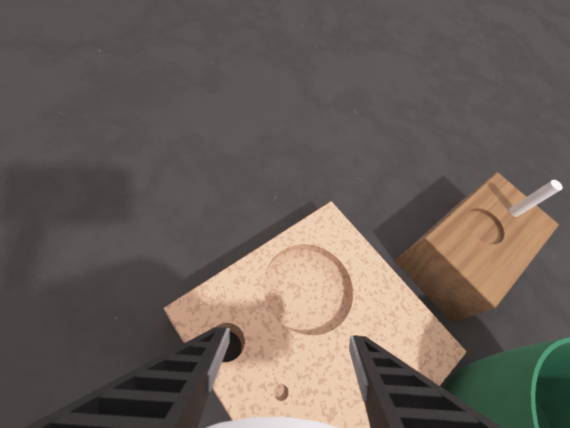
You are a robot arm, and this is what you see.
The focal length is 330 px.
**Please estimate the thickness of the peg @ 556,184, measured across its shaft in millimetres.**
7 mm

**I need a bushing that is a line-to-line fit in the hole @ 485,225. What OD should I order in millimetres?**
25 mm

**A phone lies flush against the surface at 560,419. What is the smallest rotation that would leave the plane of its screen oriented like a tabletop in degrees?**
81 degrees

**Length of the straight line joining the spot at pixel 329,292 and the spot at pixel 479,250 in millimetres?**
91 mm

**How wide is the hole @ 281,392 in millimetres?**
7 mm

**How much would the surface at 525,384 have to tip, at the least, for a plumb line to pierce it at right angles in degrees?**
90 degrees

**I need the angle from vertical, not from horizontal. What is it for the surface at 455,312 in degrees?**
0 degrees

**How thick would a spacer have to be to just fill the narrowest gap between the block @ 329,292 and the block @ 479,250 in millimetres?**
20 mm

